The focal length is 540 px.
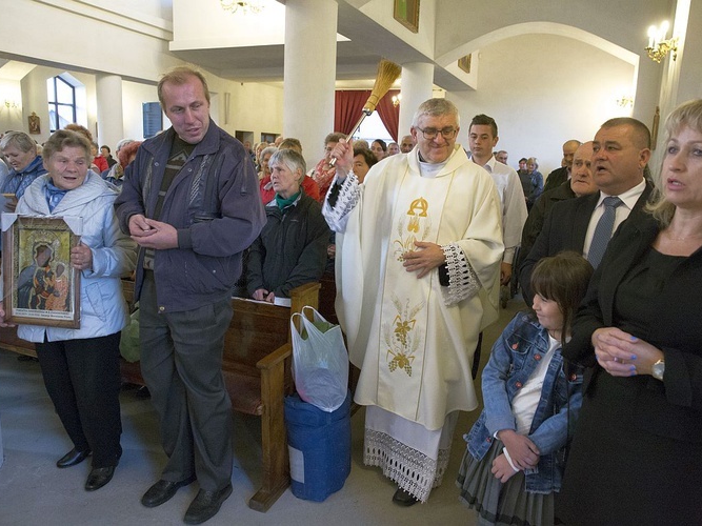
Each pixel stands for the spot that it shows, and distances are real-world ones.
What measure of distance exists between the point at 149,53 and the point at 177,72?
9394 millimetres

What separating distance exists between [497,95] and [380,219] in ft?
37.2

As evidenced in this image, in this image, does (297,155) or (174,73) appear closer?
(174,73)

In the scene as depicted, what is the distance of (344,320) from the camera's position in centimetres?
253

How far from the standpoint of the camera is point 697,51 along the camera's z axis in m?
4.73

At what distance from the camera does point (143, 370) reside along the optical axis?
213 centimetres

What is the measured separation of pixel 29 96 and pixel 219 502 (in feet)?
49.2

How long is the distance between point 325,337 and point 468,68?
10997 mm

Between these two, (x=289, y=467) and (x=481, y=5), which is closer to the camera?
(x=289, y=467)

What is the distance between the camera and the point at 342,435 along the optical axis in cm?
233

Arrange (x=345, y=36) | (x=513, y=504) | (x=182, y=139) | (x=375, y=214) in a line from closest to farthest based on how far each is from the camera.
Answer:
(x=513, y=504)
(x=182, y=139)
(x=375, y=214)
(x=345, y=36)

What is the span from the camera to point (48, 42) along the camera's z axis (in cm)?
826

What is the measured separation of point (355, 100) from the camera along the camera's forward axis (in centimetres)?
1686

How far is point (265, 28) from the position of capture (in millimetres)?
9383

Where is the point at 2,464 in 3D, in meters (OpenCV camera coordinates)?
(-1.60, 0.93, 2.52)

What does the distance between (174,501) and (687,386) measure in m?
2.00

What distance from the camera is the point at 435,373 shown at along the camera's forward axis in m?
2.24

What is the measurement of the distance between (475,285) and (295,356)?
0.80 m

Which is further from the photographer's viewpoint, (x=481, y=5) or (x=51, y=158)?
(x=481, y=5)

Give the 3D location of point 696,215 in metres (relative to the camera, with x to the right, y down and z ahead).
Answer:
(0.77, -0.11, 1.18)

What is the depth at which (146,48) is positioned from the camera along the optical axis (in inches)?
397

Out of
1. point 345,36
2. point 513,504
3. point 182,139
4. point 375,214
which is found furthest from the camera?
point 345,36

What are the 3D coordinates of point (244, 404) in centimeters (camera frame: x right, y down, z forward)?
(-45, 60, 230)
